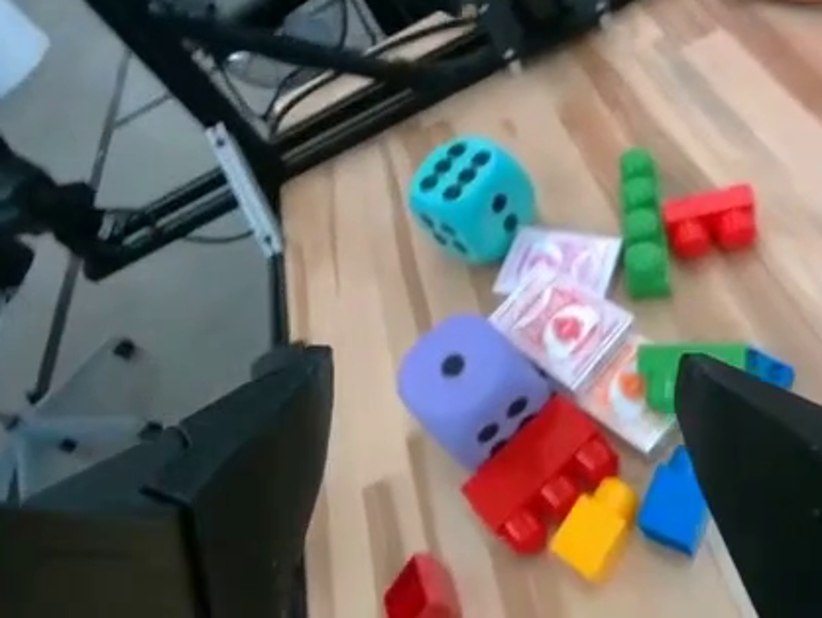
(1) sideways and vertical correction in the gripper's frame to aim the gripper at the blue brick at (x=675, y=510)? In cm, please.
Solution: Right by 11.9 cm and down by 20.3 cm.
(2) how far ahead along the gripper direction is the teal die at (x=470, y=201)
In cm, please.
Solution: 40.0 cm.
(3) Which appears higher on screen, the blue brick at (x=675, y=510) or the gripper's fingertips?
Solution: The gripper's fingertips.
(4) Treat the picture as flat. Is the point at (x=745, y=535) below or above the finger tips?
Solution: Below.
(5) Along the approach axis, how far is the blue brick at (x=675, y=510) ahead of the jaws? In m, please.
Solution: 0.197 m.
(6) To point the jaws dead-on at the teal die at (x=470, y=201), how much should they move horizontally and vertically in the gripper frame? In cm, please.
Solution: Right by 0.7 cm and down by 7.5 cm.
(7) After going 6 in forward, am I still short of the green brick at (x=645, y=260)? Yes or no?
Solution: Yes.
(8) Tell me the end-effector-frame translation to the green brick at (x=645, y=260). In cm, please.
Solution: Right by 13.2 cm, down by 10.3 cm and forward by 34.0 cm.
